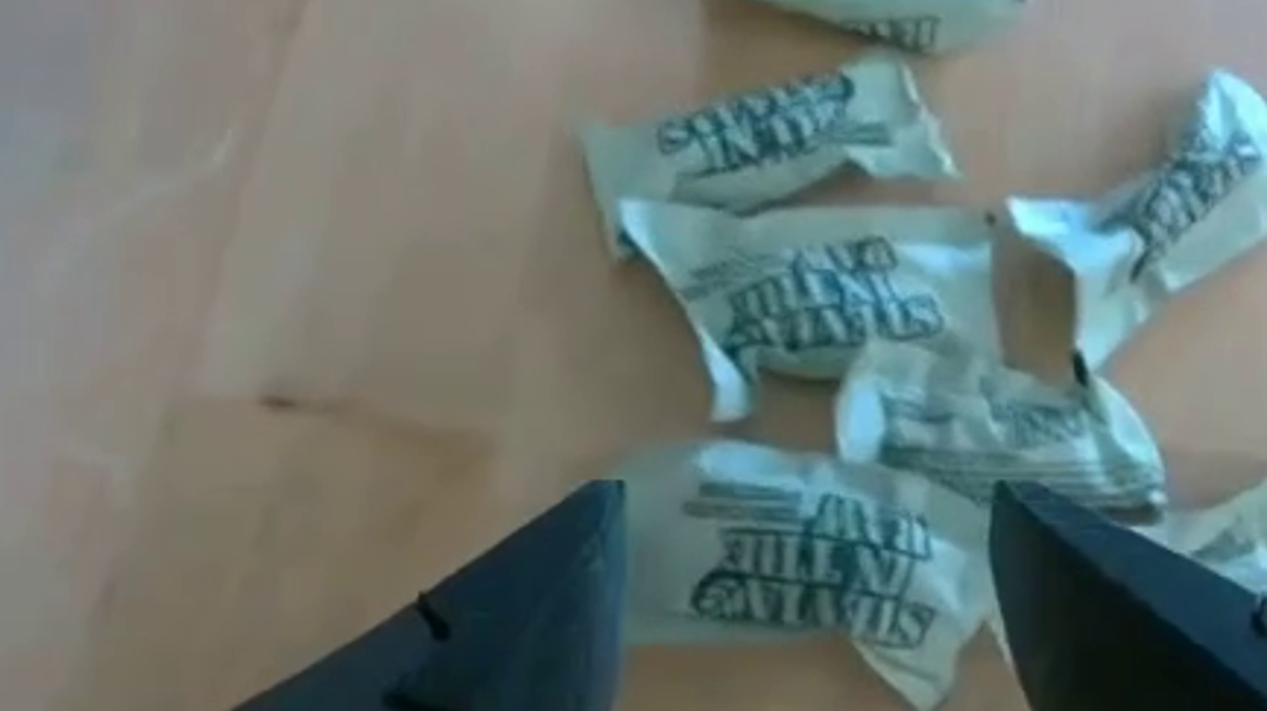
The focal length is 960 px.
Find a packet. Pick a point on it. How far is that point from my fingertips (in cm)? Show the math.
Where the fingertips would meet: pixel (833, 537), depth ≈ 10.9 cm
Packet: pixel (814, 282), depth ≈ 13.6 cm
Forward = object depth - fingertip depth = 13.6 - 10.9 = 2.7 cm
Right of the fingertips ≈ 0.0 cm
Down from the fingertips ≈ -3.2 cm
Distance = √(forward² + right² + down²) = √(2.7² + 0.0² + (-3.2)²) = 4.2 cm
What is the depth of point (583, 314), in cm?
13.9
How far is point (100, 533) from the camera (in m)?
0.124
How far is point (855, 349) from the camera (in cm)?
13.2
